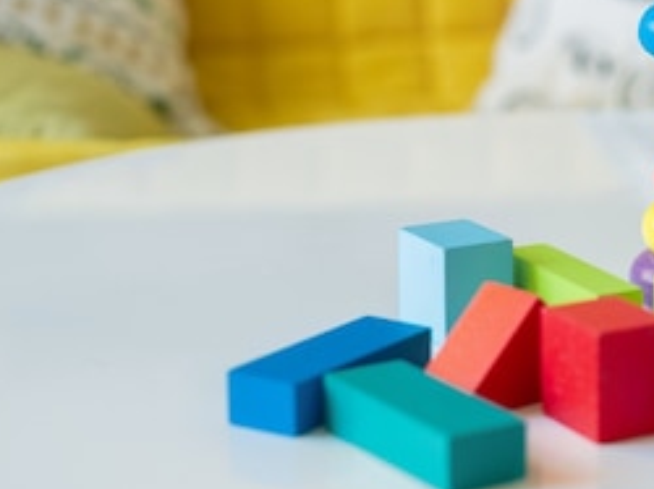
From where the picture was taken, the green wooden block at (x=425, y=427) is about 100.0 cm away.
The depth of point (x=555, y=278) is 112.3 cm.
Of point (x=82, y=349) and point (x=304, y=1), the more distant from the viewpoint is point (x=304, y=1).
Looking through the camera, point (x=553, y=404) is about 106.1 cm away.
